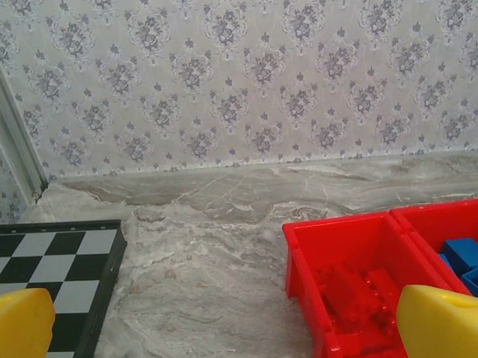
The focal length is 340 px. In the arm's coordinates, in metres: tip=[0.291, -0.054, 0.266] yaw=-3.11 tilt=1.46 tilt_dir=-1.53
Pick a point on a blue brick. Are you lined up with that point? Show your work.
Blue brick: pixel (464, 254)
Where the gripper would land, going straight down: below the picture
Gap right in the picture ≈ 0.258 m
Gap up in the picture ≈ 0.217 m
Picture right, in the arm's axes = (cos(yaw), sin(yaw)) = (cos(-3.11), sin(-3.11)) = (-1.000, -0.032)
Picture up, in the arm's axes = (-sin(yaw), cos(yaw)) = (0.032, -1.000)
Move = gap right × picture right + gap up × picture up = 0.258 × (-1.000, -0.032) + 0.217 × (0.032, -1.000) = (-0.251, -0.225) m
Target = tip + move = (0.291, -0.054) + (-0.251, -0.225) = (0.040, -0.279) m
Distance to move = √((-0.251)² + (-0.225)²) = 0.337 m
Lined up (within 0.02 m)? 0.337 ≥ 0.02, so no
